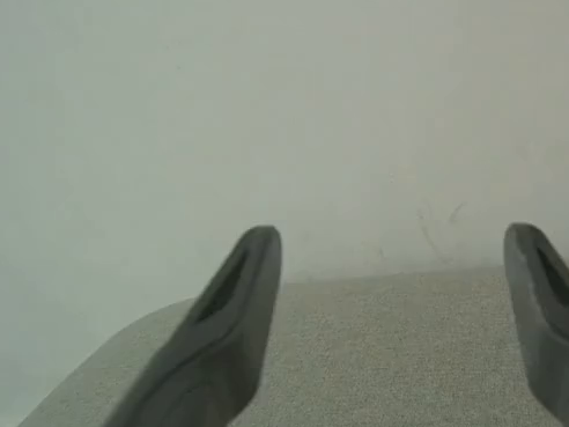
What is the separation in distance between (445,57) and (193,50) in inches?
9.56

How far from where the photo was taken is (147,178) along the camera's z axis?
663 millimetres

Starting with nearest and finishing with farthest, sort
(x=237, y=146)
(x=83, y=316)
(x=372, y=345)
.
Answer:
(x=372, y=345), (x=237, y=146), (x=83, y=316)

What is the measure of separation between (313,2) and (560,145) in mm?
262

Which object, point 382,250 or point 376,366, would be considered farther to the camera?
point 382,250

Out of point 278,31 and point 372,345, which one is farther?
point 278,31

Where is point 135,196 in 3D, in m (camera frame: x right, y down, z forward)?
(-0.160, -0.021, 0.680)

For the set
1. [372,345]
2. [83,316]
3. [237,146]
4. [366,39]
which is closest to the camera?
[372,345]

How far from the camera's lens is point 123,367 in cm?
51.0

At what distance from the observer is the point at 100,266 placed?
751mm

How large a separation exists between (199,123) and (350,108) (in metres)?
0.161

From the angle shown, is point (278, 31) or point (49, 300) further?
point (49, 300)

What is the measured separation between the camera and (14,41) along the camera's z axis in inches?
24.89

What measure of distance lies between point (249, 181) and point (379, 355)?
287mm

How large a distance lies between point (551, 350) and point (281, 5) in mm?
487

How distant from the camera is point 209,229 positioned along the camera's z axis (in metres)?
0.671

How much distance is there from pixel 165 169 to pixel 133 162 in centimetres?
3.7

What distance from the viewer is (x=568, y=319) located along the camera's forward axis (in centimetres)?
7.6

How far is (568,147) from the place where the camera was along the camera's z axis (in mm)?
485

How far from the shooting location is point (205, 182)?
64.0cm

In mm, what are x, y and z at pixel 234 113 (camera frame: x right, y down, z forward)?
(-49, -100, 587)

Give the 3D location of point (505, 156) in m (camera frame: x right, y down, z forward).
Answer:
(0.207, -0.052, 0.510)

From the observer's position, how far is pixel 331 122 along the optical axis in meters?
0.554
